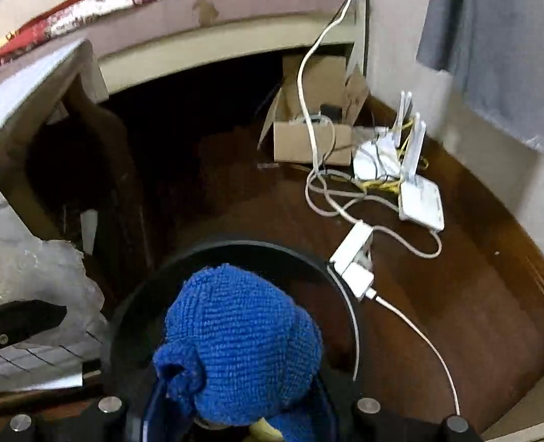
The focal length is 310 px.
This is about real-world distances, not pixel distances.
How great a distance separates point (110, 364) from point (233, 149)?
722 millimetres

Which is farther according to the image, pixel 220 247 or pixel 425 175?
pixel 425 175

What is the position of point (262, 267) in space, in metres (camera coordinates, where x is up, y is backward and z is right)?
(-0.051, -0.340, -0.011)

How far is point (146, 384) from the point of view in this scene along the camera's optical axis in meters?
0.075

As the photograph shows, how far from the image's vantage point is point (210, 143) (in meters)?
0.901

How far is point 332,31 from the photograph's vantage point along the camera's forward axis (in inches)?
30.08

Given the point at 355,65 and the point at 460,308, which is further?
the point at 355,65

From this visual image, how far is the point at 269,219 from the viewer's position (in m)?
0.673

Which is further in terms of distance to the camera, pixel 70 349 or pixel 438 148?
pixel 438 148

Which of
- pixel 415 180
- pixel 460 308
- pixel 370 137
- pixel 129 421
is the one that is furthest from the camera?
pixel 370 137

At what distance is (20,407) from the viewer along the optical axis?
36.0 centimetres

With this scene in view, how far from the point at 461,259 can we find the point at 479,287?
2.83 inches

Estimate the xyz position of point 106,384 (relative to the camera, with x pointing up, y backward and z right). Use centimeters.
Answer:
(-13.9, -21.5, -14.2)

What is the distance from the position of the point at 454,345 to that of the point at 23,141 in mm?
634

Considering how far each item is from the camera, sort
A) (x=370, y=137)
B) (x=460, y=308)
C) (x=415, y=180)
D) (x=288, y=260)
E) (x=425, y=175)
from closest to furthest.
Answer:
(x=288, y=260) → (x=460, y=308) → (x=415, y=180) → (x=425, y=175) → (x=370, y=137)

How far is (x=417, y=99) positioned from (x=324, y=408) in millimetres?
869

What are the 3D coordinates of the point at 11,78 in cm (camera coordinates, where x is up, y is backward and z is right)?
(31.8, -41.8, -50.5)

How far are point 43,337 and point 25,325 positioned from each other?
0.016m

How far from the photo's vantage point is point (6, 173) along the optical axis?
147mm

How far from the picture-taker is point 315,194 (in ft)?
2.357

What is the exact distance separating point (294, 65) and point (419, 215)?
22.32 inches

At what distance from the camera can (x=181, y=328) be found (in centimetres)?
8.4

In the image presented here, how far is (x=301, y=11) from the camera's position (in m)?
0.690
